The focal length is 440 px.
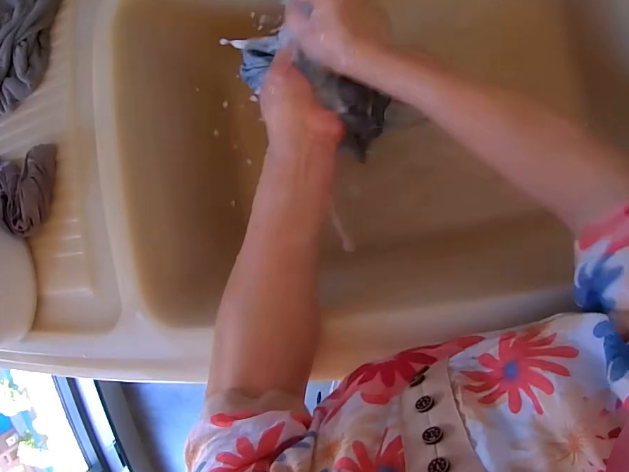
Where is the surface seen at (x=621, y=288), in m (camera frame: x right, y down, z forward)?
(0.156, 0.030, 0.180)

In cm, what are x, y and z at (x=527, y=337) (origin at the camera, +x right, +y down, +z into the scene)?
(12.3, 6.1, 22.7)

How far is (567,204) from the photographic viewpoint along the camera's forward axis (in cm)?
24.9

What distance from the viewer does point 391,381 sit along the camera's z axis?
290mm

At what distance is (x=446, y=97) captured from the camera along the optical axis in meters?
0.292

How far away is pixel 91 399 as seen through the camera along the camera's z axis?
1.371m

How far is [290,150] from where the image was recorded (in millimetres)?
328

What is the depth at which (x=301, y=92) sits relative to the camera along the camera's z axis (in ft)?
1.100

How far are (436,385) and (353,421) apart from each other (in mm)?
53

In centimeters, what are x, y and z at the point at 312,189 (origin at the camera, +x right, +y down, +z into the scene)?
(-0.2, -3.5, 33.3)

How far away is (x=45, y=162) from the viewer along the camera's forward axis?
1.323 ft

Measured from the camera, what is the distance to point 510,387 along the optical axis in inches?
8.08

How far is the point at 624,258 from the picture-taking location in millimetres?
180
